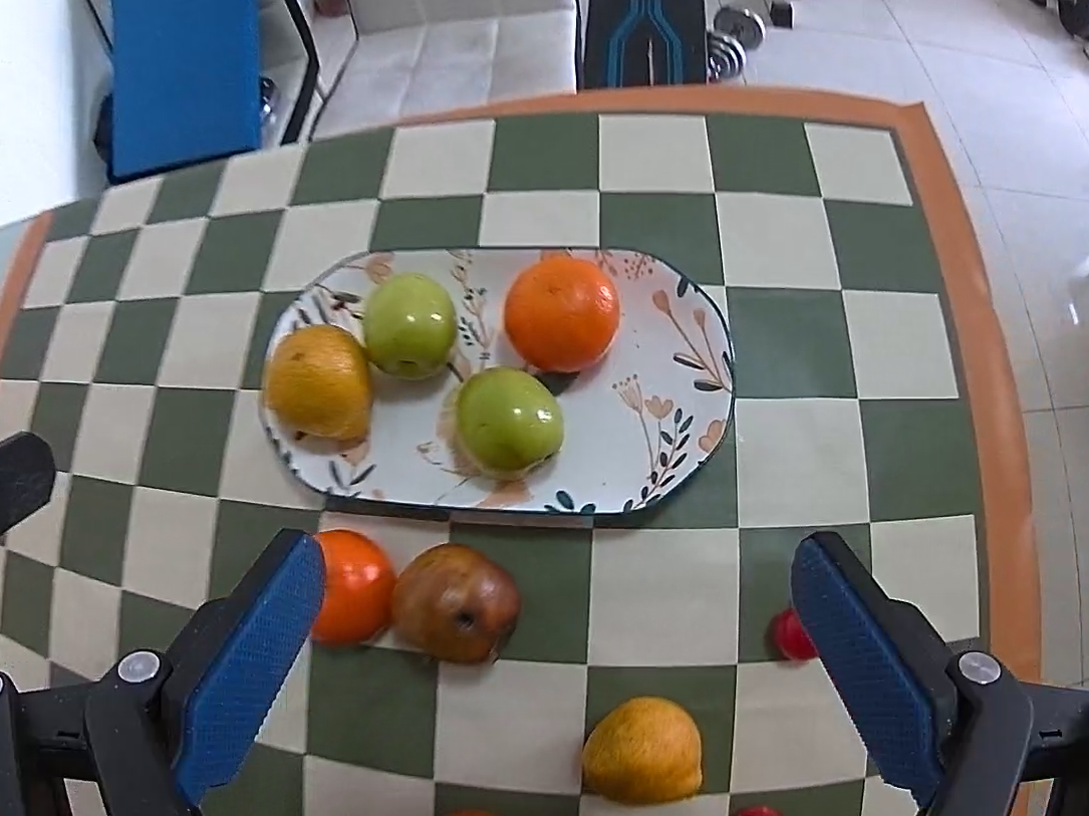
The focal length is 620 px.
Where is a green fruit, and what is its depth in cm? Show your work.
Pixel: (406, 310)
Edge pixels: (409, 273), (409, 378)
Size in the image = 378 - 273 = 105 px
Actual size ≈ 5.9 cm
Distance = focal length · actual size / size in the image = 620 · 5.9 / 105 = 34.8 cm
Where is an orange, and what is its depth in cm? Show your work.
Pixel: (562, 310)
Edge pixels: (562, 255), (562, 371)
Size in the image = 371 - 255 = 116 px
Actual size ≈ 6.3 cm
Distance = focal length · actual size / size in the image = 620 · 6.3 / 116 = 33.7 cm
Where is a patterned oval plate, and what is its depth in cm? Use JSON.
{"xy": [646, 414], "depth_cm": 34.4}
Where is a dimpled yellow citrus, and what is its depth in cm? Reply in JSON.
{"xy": [640, 754], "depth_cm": 23.6}
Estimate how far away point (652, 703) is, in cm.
26.1
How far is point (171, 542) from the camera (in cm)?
34.4
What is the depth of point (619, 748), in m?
0.240
